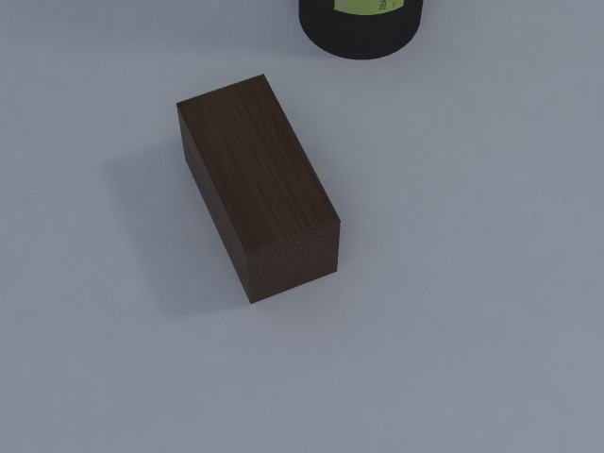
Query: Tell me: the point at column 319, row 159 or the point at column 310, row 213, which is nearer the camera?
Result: the point at column 310, row 213
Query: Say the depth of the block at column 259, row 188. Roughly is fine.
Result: approximately 53 cm
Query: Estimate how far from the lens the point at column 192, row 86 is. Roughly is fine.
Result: approximately 63 cm
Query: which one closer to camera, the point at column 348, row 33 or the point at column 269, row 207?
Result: the point at column 269, row 207
